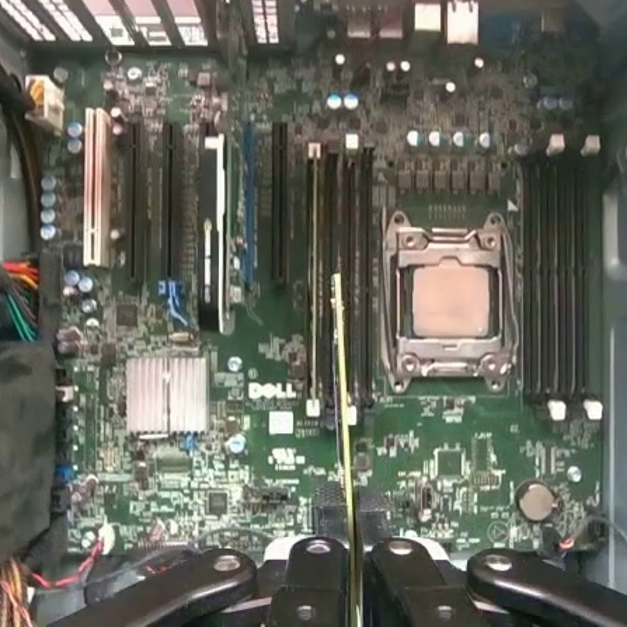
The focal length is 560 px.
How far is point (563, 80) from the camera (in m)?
0.323
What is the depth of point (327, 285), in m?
0.313
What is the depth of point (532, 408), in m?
0.318
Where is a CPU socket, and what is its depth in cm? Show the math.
Location: (450, 321)
Edges: (449, 229), (449, 376)
Span in pixels = 376 - 229 = 147 px
True span ≈ 8.3 cm
Depth = focal length * true span / span in pixels = 560 * 8.3 / 147 = 31.6 cm
